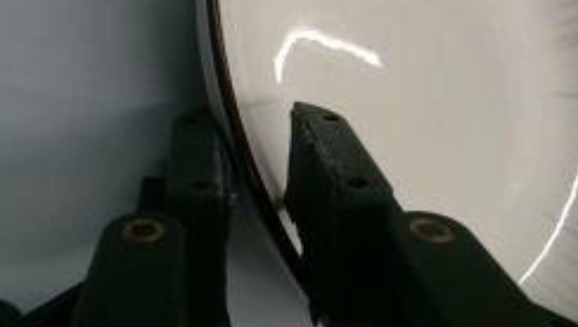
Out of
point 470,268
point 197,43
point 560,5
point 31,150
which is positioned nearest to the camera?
point 470,268

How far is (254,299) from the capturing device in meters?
0.124

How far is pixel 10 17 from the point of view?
0.095 m

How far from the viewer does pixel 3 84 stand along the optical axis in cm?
9.2

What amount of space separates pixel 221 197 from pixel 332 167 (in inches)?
0.75

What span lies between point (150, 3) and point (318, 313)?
8.0cm

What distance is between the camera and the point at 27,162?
9.2 centimetres

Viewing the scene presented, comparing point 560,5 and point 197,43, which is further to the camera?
point 560,5

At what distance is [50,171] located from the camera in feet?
0.312

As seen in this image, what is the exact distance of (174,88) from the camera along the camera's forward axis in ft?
0.375

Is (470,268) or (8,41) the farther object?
(8,41)

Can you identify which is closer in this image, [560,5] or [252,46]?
[252,46]

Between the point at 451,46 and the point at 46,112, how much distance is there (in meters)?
0.152

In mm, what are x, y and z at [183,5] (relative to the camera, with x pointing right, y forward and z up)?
(-26, 123, 39)

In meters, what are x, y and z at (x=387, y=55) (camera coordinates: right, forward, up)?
(0.032, 0.175, 0.036)

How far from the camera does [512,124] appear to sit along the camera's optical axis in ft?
0.703

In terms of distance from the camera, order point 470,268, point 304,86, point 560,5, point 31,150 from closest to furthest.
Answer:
point 470,268 → point 31,150 → point 304,86 → point 560,5

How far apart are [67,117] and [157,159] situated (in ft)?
0.067

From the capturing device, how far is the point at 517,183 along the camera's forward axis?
0.208 meters

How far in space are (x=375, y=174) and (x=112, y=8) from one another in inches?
2.79

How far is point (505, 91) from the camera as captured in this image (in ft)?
0.710

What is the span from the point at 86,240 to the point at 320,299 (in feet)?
0.156

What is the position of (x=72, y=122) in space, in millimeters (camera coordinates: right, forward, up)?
(-44, 100, 8)
